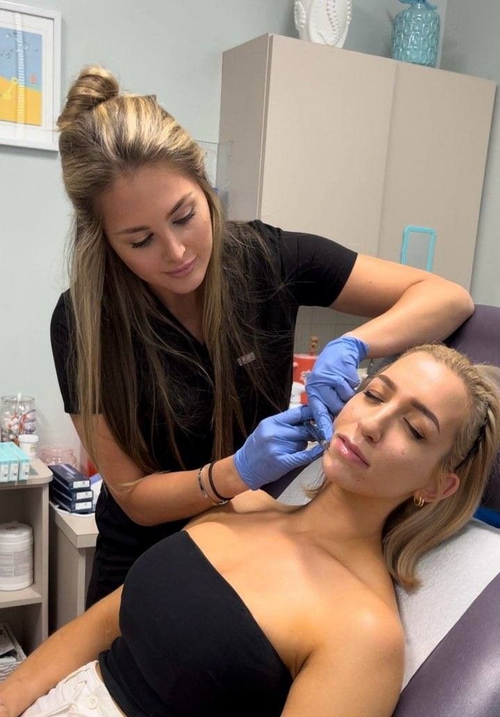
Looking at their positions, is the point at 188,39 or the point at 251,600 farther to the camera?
the point at 188,39

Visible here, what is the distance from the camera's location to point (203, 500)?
1322 millimetres

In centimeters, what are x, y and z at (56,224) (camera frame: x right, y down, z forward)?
(-71, -49, 254)

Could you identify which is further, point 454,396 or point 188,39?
point 188,39

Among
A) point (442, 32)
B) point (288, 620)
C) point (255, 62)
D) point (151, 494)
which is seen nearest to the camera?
point (288, 620)

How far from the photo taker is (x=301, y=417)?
1265 mm

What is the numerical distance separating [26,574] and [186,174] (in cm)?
168

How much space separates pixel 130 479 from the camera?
55.4 inches

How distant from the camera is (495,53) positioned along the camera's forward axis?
2910 millimetres

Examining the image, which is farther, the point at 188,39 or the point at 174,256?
the point at 188,39

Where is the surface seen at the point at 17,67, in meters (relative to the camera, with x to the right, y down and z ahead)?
(-0.79, -0.99, 2.34)

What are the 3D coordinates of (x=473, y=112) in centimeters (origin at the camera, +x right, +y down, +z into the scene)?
(93, -102, 285)

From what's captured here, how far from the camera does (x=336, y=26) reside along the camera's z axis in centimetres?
261

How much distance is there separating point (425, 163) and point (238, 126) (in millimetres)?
783

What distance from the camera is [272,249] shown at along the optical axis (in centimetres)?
145

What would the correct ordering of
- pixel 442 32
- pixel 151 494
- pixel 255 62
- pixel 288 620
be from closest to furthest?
pixel 288 620, pixel 151 494, pixel 255 62, pixel 442 32

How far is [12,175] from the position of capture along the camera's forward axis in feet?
7.98

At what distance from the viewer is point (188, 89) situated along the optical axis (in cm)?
269

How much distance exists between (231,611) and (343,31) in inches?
90.0

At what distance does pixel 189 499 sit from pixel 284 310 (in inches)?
17.7

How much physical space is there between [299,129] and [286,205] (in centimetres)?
28

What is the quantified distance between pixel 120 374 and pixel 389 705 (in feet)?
2.47

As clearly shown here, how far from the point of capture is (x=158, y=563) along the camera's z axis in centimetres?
122
